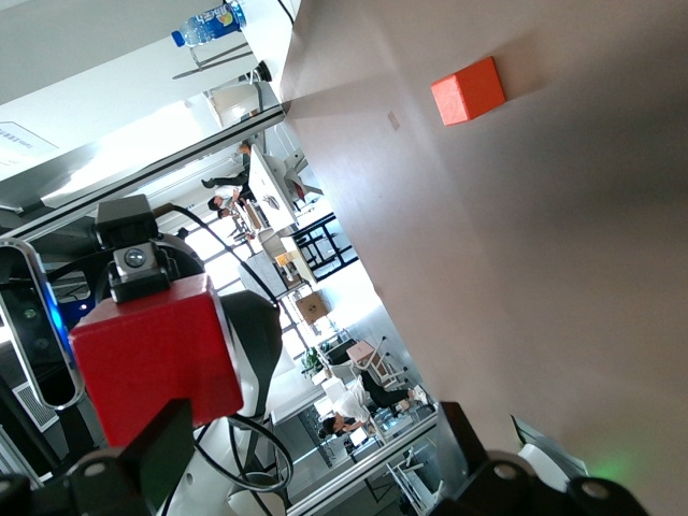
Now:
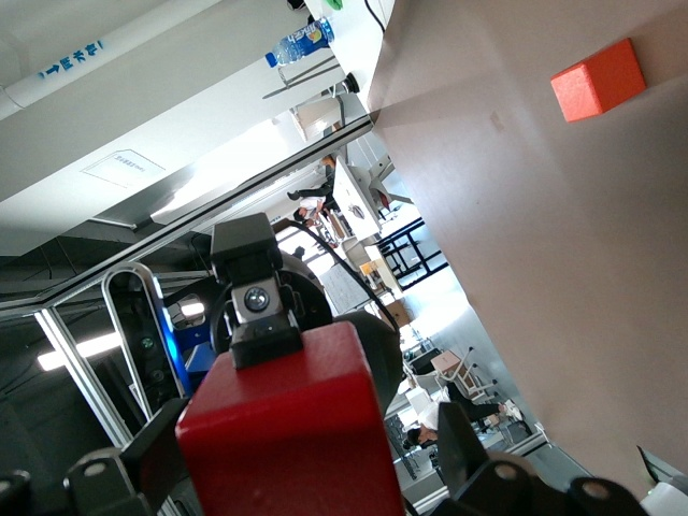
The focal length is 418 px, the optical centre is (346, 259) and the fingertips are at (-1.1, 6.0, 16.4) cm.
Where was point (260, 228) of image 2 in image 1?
[140, 204]
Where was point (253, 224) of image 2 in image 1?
[133, 201]
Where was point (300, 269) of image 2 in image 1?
[182, 247]
